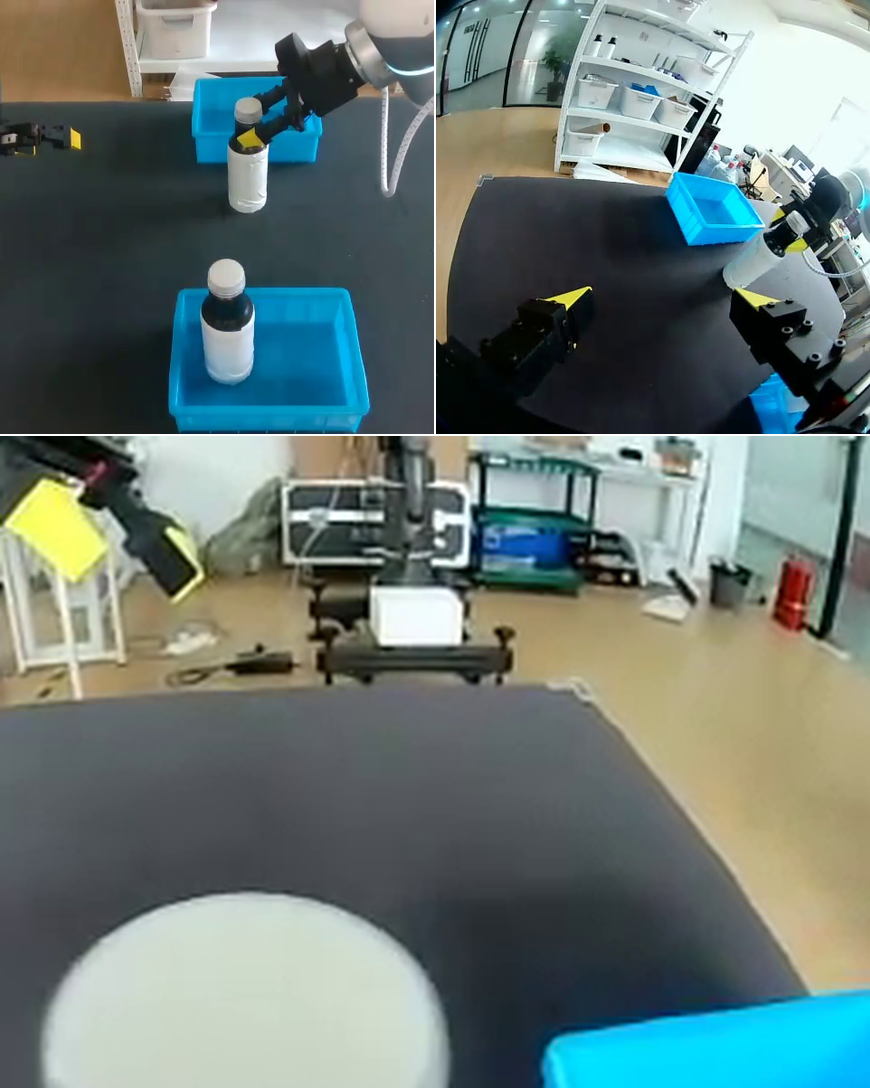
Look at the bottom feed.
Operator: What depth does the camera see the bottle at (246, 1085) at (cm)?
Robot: 6.3 cm
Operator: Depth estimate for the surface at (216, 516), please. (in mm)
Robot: 3970 mm
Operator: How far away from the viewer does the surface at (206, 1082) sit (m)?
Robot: 0.062 m
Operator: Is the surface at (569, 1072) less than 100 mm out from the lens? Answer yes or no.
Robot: No
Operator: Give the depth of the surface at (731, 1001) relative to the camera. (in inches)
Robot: 13.2 in
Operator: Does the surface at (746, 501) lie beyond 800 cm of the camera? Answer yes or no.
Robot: No
